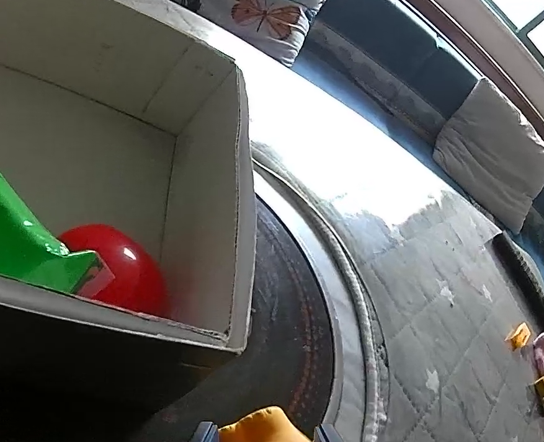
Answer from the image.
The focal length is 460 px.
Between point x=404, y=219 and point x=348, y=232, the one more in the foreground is point x=348, y=232.
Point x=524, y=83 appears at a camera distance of 245.3cm.
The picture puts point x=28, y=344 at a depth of 12.3cm.
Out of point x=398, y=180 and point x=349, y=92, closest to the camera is point x=398, y=180.
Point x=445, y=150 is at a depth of 187.5cm.
